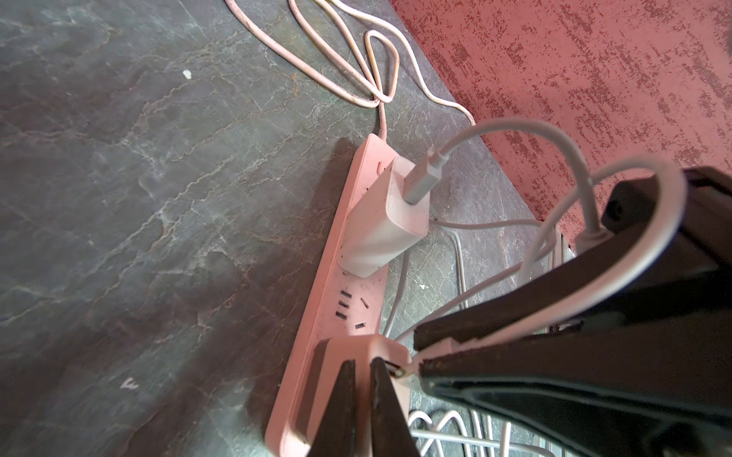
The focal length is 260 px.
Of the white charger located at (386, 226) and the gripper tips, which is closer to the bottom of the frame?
The gripper tips
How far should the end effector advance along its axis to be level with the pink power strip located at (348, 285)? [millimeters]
About 67 millimeters
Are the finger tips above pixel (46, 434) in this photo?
Yes
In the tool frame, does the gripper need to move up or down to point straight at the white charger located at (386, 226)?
Up
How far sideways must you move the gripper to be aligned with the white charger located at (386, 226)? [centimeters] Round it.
1 centimeter to the right
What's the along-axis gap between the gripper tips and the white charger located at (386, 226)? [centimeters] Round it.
About 5 centimeters
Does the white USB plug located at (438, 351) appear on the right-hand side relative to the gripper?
Yes
